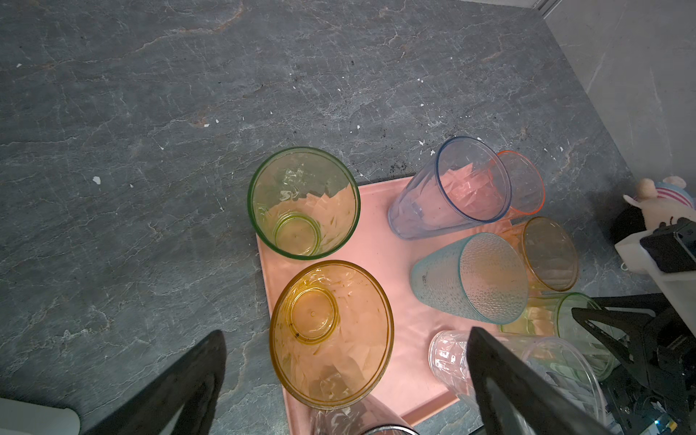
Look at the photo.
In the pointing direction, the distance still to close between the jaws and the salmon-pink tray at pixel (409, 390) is 11 cm.
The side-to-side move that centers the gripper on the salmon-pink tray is 8 cm to the right.
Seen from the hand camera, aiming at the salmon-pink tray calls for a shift down.
